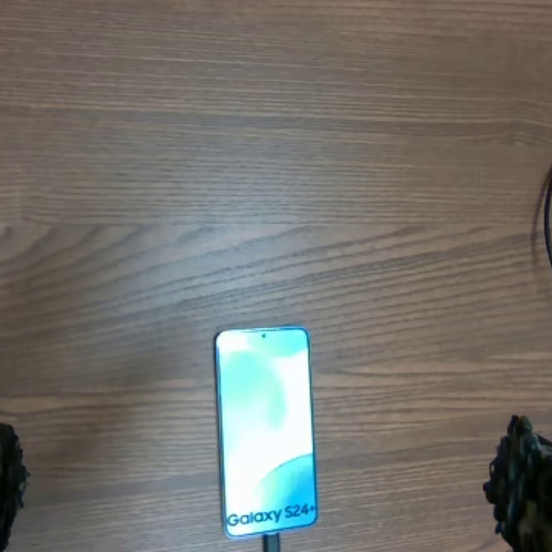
What left-right and up-down translation of the end effector aligns it with the phone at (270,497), leaving depth alone? Answer: right 0.003 m, down 0.252 m
The phone: still ahead of the fingertips after they advance 0.49 m in the direction they face? Answer: no
